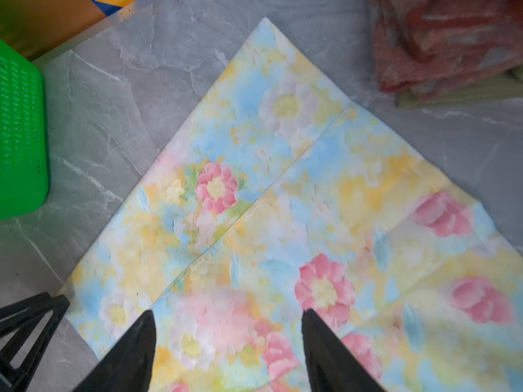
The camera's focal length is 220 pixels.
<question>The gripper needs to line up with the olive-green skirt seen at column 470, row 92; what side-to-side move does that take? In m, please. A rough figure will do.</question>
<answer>0.18m to the right</answer>
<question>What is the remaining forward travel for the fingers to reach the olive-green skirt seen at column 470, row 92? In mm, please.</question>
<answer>110mm</answer>
